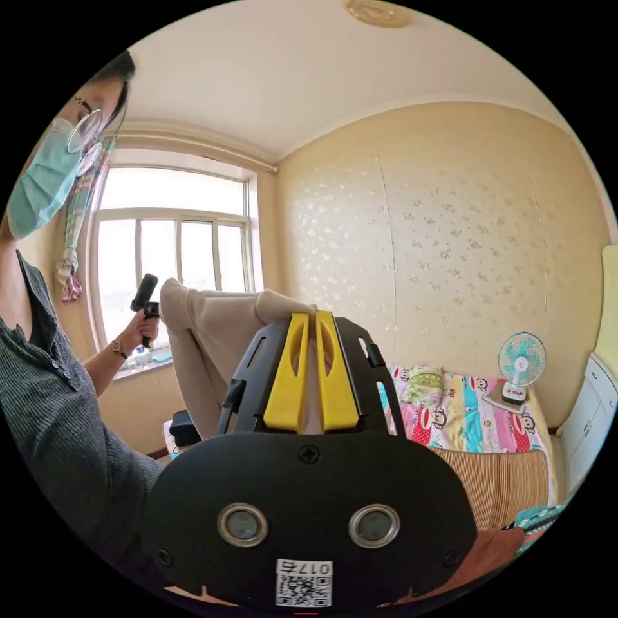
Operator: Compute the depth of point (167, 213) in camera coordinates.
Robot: 118 cm
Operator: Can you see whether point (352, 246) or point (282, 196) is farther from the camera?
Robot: Point (282, 196)
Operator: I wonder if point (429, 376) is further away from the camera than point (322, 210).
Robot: No
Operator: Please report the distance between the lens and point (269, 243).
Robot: 192 cm
